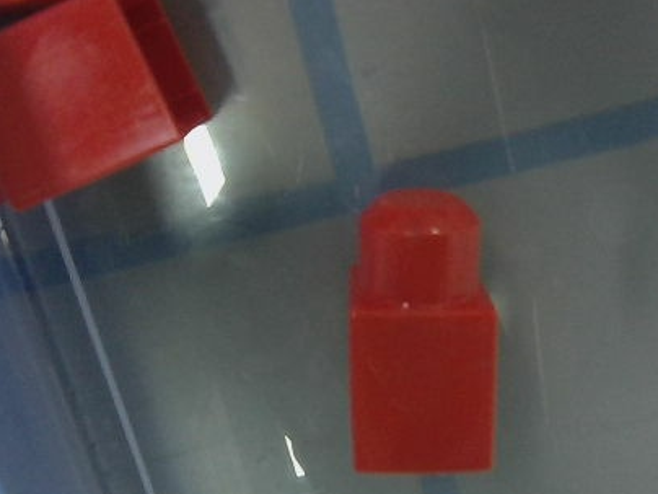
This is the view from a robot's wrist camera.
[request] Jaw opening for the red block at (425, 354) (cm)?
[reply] 3.1 cm
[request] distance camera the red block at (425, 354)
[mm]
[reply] 157 mm
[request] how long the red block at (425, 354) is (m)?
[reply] 0.062 m
